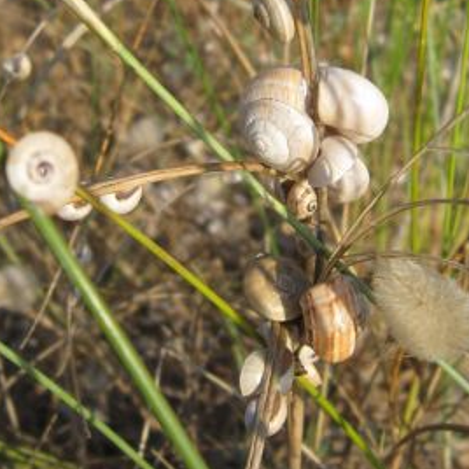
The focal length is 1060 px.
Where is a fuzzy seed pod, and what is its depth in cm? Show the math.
Position in the image: (424, 310)
Edges: (375, 263), (468, 350)
Size in the image = √((468 - 375)² + (350 - 263)²) = 127 px
True size ≈ 2.2 cm
Distance from the camera = focal length × true size / size in the image = 1060 × 2.2 / 127 = 18.4 cm
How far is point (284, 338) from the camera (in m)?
0.194
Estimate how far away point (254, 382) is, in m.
0.192
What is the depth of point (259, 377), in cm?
19.2
